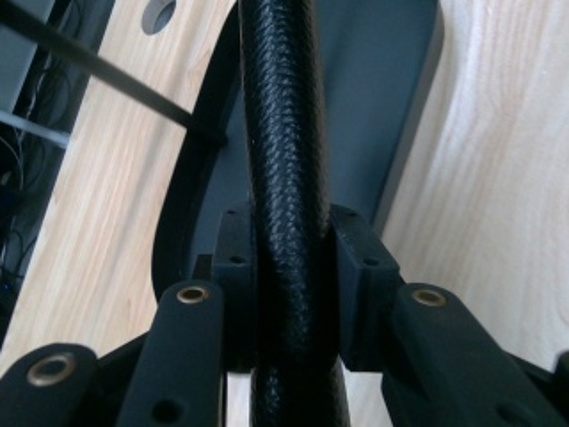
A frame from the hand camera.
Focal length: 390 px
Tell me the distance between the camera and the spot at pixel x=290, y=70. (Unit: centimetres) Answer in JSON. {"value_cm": 9.6}
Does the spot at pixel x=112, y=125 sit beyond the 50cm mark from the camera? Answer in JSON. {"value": false}
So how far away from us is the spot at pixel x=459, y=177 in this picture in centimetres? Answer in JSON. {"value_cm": 22.3}
